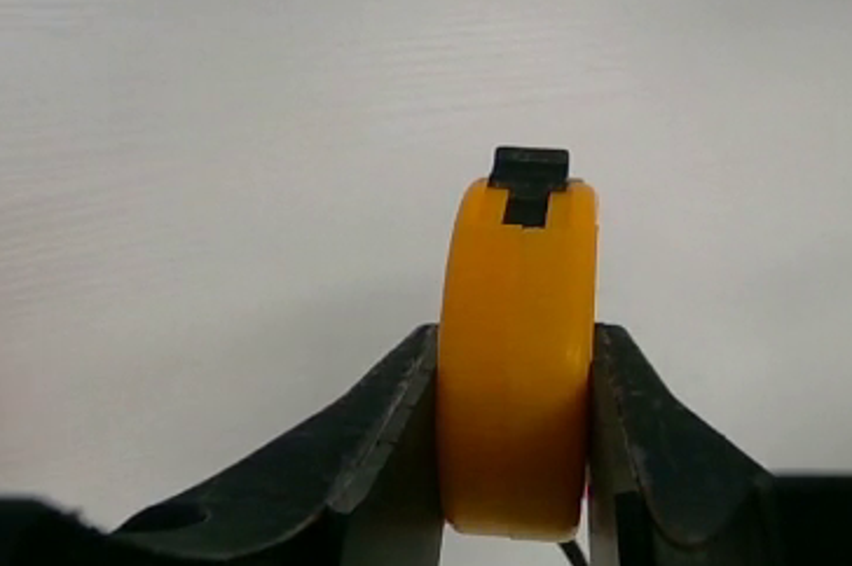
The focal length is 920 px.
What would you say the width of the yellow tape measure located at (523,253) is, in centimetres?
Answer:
2.2 cm
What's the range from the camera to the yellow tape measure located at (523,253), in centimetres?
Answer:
13.5 cm
